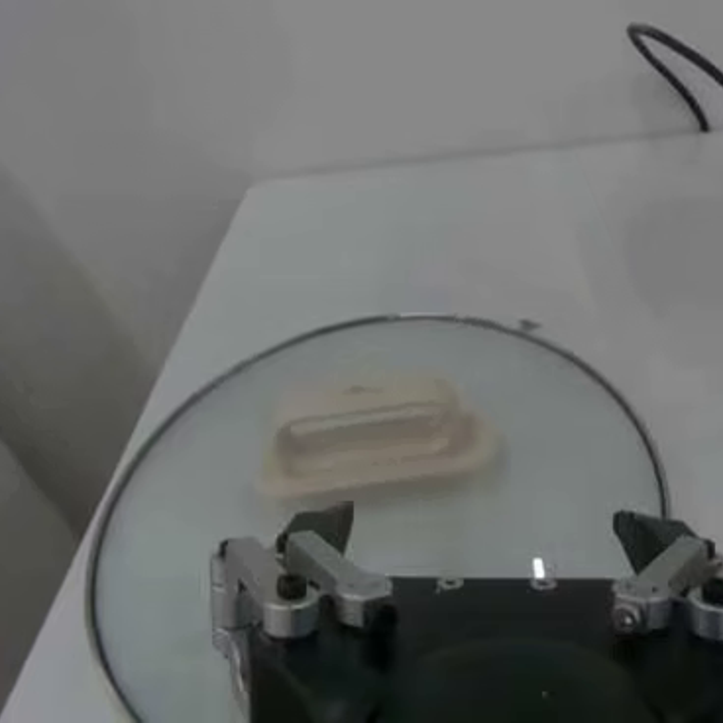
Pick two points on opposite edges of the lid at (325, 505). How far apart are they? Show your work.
Physical size ≈ 28.1 cm
Edge pixels: (89, 593), (619, 396)
Size in the image = √((619 − 89)² + (593 − 396)²) = 565 px
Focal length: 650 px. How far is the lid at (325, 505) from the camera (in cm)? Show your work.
Depth = focal length × physical size ÷ size in the image = 650 × 28.1 ÷ 565 = 32.3 cm
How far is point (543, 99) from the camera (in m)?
0.604
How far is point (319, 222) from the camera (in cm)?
55.9
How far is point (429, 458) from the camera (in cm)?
30.2
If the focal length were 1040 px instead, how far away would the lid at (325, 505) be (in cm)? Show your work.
Depth = focal length × physical size ÷ size in the image = 1040 × 28.1 ÷ 565 = 51.7 cm
